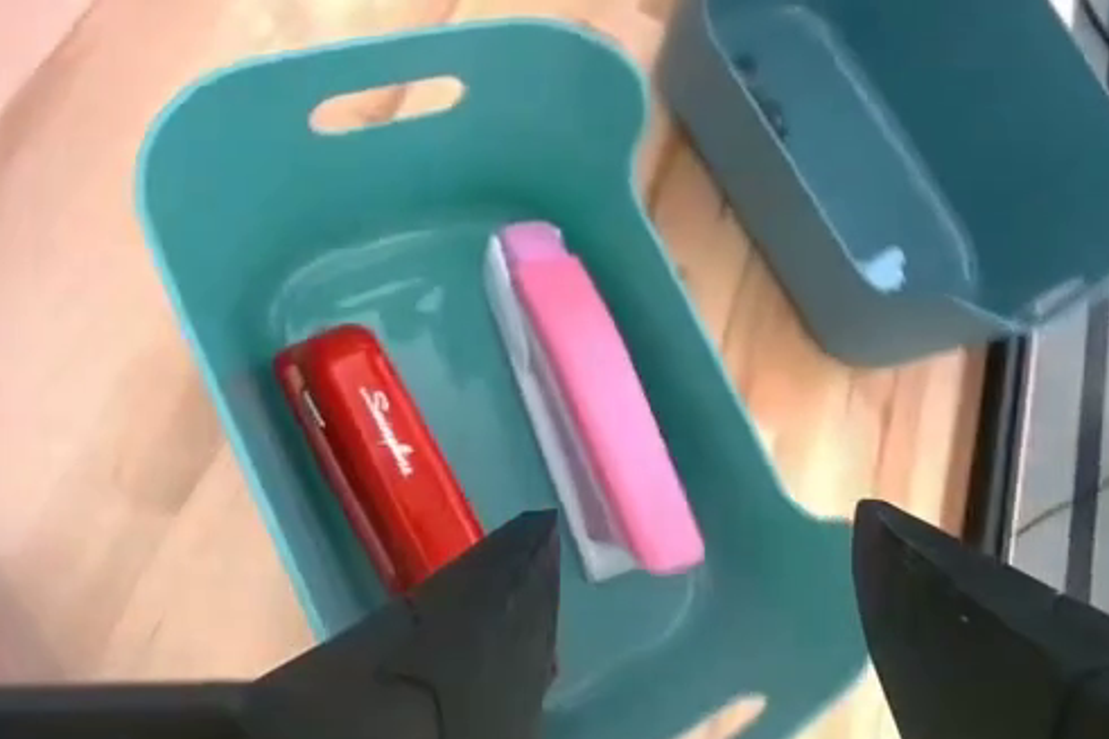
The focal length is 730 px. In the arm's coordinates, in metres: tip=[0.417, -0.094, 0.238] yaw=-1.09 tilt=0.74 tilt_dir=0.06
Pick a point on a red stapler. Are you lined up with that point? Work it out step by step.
Red stapler: pixel (376, 450)
Going straight down, the gripper lands at: (473, 604)
Gap right in the picture ≈ -0.048 m
Gap up in the picture ≈ 0.052 m
Picture right, in the arm's axes = (cos(yaw), sin(yaw)) = (cos(-1.09), sin(-1.09)) = (0.462, -0.887)
Picture up, in the arm's axes = (-sin(yaw), cos(yaw)) = (0.887, 0.462)
Move = gap right × picture right + gap up × picture up = -0.048 × (0.462, -0.887) + 0.052 × (0.887, 0.462) = (0.024, 0.067) m
Goal = tip + move = (0.417, -0.094) + (0.024, 0.067) = (0.441, -0.027) m
Length of the move = √(0.024² + 0.067²) = 0.071 m
Lined up (within 0.02 m)? 0.071 ≥ 0.02, so no
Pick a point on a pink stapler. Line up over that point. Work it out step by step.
Pink stapler: pixel (597, 435)
Going straight down, the gripper lands at: (473, 604)
Gap right in the picture ≈ 0.034 m
Gap up in the picture ≈ 0.062 m
Picture right, in the arm's axes = (cos(yaw), sin(yaw)) = (cos(-1.09), sin(-1.09)) = (0.462, -0.887)
Picture up, in the arm's axes = (-sin(yaw), cos(yaw)) = (0.887, 0.462)
Move = gap right × picture right + gap up × picture up = 0.034 × (0.462, -0.887) + 0.062 × (0.887, 0.462) = (0.071, -0.002) m
Goal = tip + move = (0.417, -0.094) + (0.071, -0.002) = (0.488, -0.096) m
Length of the move = √(0.071² + (-0.002)²) = 0.071 m
Lined up before the move (within 0.02 m)? 0.071 ≥ 0.02, so no
